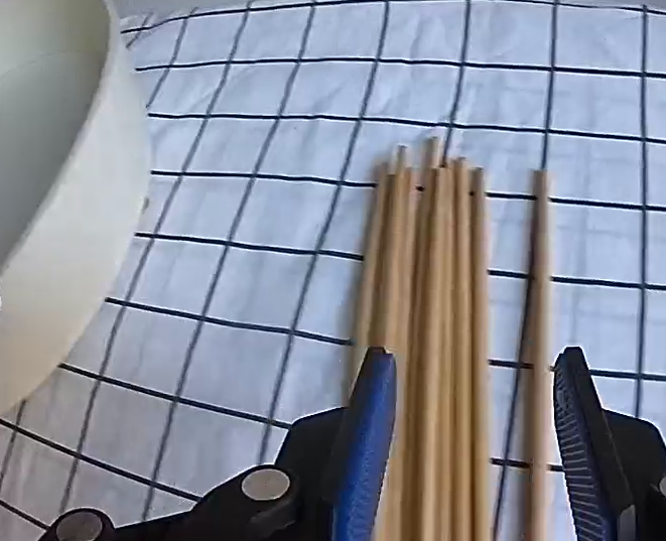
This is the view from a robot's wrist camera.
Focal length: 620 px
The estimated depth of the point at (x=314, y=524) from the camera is 0.077 meters.
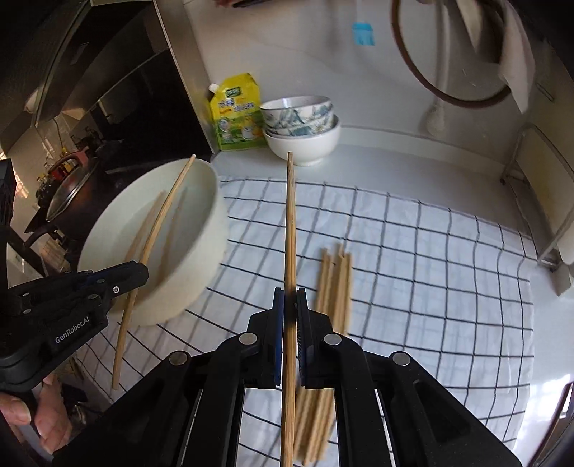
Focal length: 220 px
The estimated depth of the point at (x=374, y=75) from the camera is 0.281 meters.
